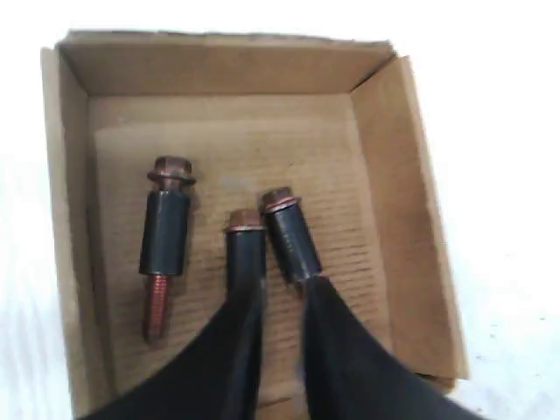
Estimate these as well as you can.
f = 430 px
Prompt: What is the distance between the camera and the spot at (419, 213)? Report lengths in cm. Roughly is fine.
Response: 20 centimetres

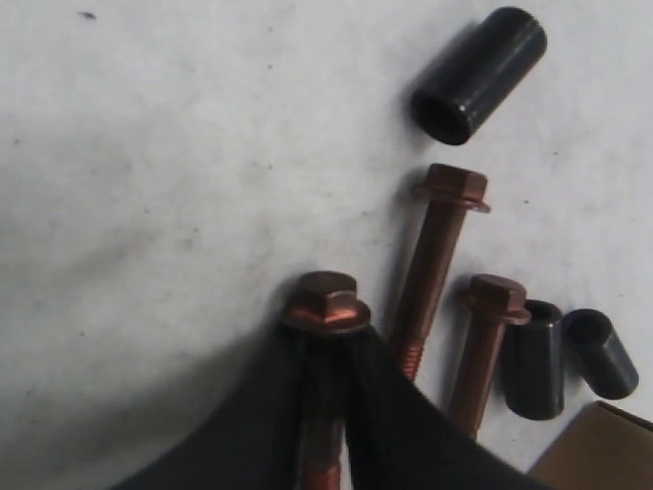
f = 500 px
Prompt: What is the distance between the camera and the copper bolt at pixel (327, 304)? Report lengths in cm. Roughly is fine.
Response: 10 centimetres

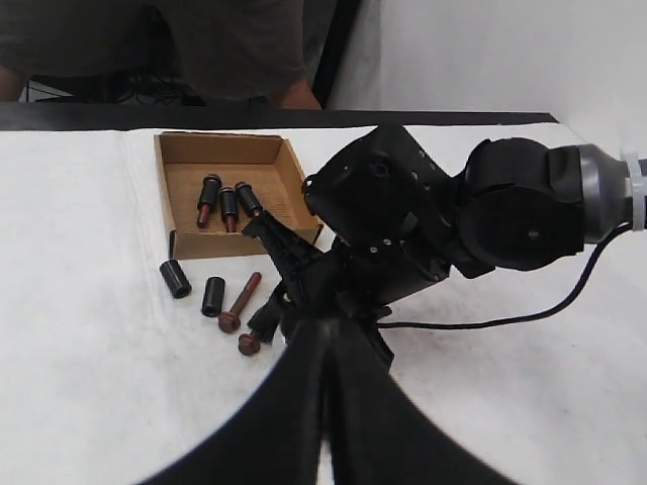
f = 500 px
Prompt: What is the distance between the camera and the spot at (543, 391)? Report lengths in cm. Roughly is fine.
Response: 49 centimetres

